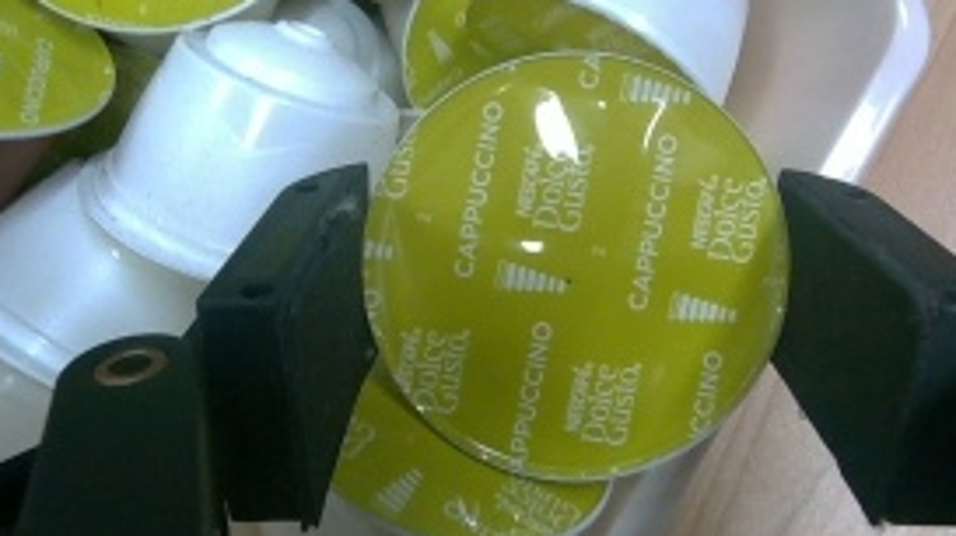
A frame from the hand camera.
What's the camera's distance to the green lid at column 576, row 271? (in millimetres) Roughly 81 mm
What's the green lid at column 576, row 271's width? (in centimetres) Roughly 4.6 cm
